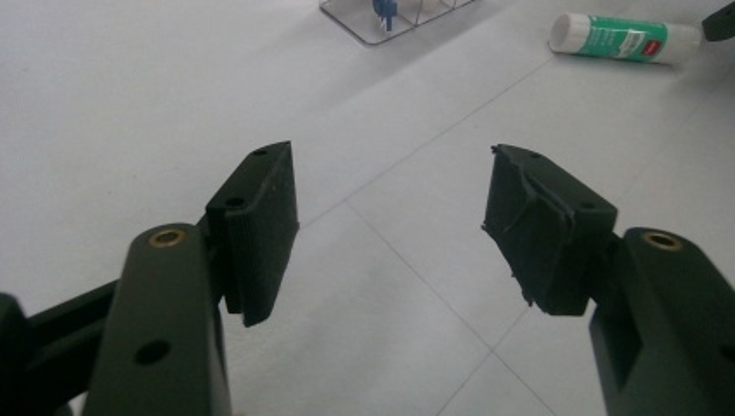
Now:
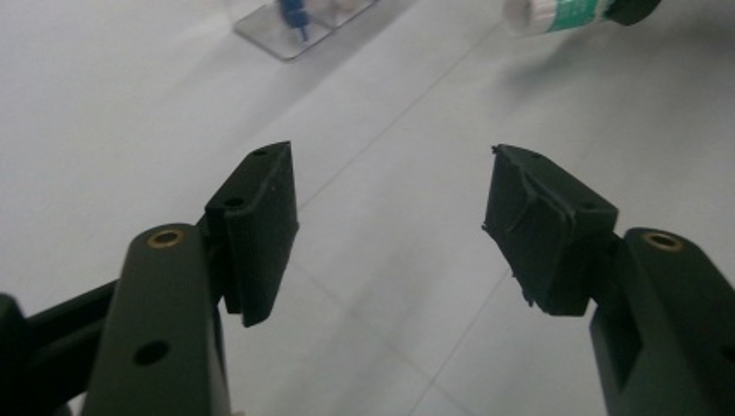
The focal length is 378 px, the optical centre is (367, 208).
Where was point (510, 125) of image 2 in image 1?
[571, 140]
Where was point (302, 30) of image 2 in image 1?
[388, 20]
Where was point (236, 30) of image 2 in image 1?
[323, 8]
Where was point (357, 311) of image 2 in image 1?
[425, 278]
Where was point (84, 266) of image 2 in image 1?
[166, 193]
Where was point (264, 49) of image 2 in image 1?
[348, 31]
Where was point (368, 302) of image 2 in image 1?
[435, 272]
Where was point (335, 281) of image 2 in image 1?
[405, 248]
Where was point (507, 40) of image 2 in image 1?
[571, 66]
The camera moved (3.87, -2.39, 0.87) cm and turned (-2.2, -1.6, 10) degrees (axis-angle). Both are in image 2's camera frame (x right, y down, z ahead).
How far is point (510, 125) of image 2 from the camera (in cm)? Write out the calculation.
Match in image 1: (571, 140)
Lens distortion: small
Corrected for the turn = (571, 140) rotated by (2.2, 1.6, -10) degrees = (570, 87)
Shift in x = 570 - 510 = 60 px
Pixels from centre = 570 - 367 = 203 px
Depth = (focal length × move right - pixels from centre × move ahead) / shift = (378 × 3.87 - 203 × 0.87) / 60 = (1462.86 - 176.61) / 60 = 1286.25 / 60 = 21.4 cm
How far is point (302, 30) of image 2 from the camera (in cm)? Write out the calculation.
Match in image 1: (388, 20)
Lens distortion: small
Corrected for the turn = (388, 20) rotated by (2.2, 1.6, -10) degrees = (364, 0)
Shift in x = 364 - 302 = 62 px
Pixels from centre = 364 - 367 = -3 px
Depth = (focal length × move right - pixels from centre × move ahead) / shift = (378 × 3.87 - (-3) × 0.87) / 62 = (1462.86 - (-2.61)) / 62 = 1465.47 / 62 = 23.6 cm
